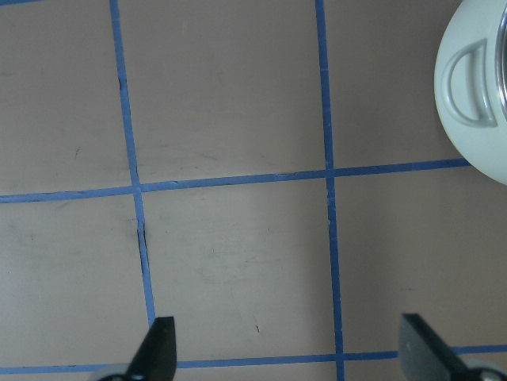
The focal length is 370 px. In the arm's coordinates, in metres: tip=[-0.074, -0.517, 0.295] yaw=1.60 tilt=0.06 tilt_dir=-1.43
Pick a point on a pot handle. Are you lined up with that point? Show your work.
Pot handle: at (476, 78)
Spot straight below the gripper: (280, 212)
Gap right in the image ≈ 0.163 m
Gap up in the image ≈ 0.133 m
Image right, in the arm's axes = (cos(yaw), sin(yaw)) = (cos(1.60), sin(1.60)) = (-0.029, 1.000)
Image up, in the arm's axes = (-sin(yaw), cos(yaw)) = (-1.000, -0.029)
Move = gap right · image right + gap up · image up = 0.163 · (-0.029, 1.000) + 0.133 · (-1.000, -0.029) = (-0.138, 0.159) m
New position = tip + move = (-0.074, -0.517) + (-0.138, 0.159) = (-0.212, -0.358) m
Length of the move = √((-0.138)² + 0.159²) = 0.211 m
Lined up (within 0.02 m)? 0.211 ≥ 0.02, so no
